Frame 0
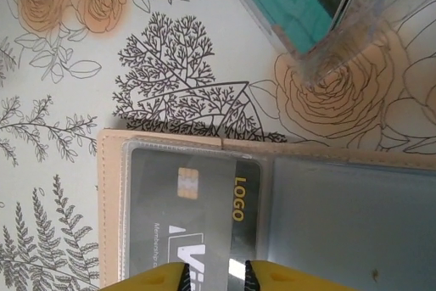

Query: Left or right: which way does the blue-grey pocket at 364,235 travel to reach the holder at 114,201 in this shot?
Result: left
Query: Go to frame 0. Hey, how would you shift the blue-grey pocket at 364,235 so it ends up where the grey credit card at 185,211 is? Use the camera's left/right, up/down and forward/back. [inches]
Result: 2.1 in left, 0.1 in up and 1.1 in forward
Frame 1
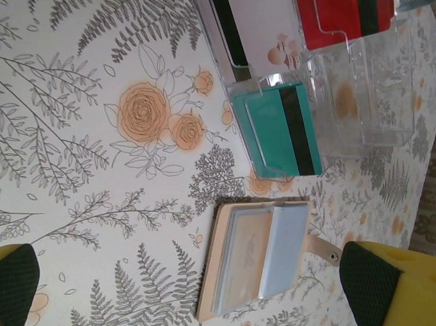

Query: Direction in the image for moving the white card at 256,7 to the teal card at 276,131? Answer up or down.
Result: down
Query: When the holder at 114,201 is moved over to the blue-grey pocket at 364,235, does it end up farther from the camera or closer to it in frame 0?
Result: closer
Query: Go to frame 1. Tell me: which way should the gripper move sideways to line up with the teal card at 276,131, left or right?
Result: right
